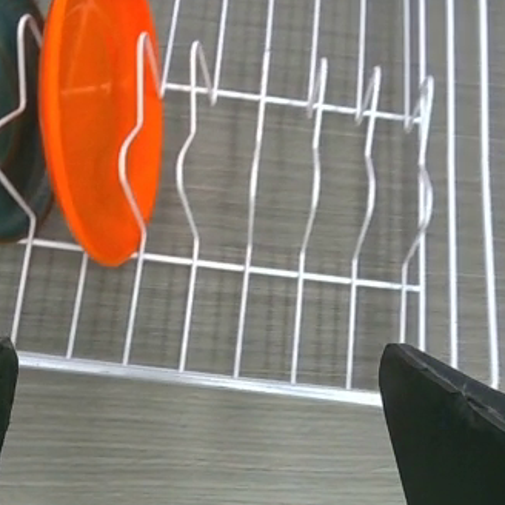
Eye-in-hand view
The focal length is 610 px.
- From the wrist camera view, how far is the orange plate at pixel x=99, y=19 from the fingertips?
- 202 millimeters
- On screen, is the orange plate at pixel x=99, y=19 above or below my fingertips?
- above
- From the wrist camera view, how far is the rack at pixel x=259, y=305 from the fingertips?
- 208 millimeters
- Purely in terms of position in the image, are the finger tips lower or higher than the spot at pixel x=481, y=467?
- higher
